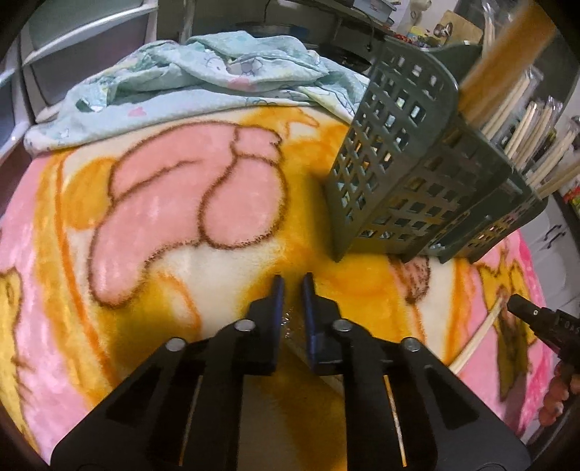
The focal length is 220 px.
lens-to-point at (329, 149) distance: 8 inches
the point at (401, 101) distance from viewpoint: 3 inches
the point at (236, 363) vs the point at (260, 205) closest: the point at (236, 363)
the point at (418, 96) camera depth: 3 inches
depth to the point at (413, 332): 5 inches
